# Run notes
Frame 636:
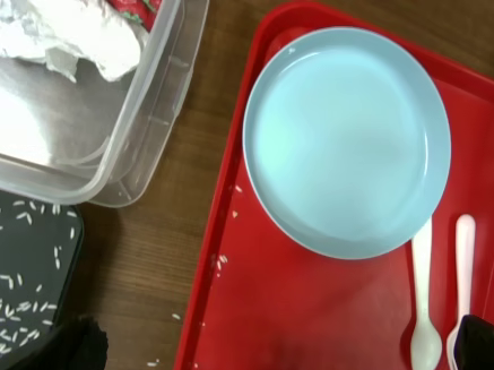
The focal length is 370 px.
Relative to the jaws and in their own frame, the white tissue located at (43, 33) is 0.140 m left, 0.069 m up and 0.166 m forward.
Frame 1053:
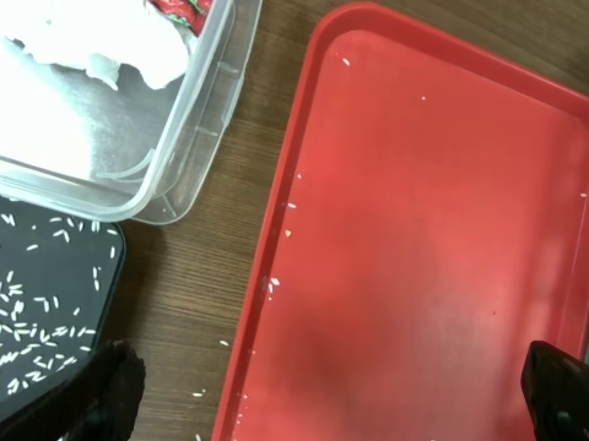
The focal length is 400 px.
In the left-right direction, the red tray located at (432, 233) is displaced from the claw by 0.080 m right.
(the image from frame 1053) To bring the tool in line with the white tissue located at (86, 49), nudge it left.
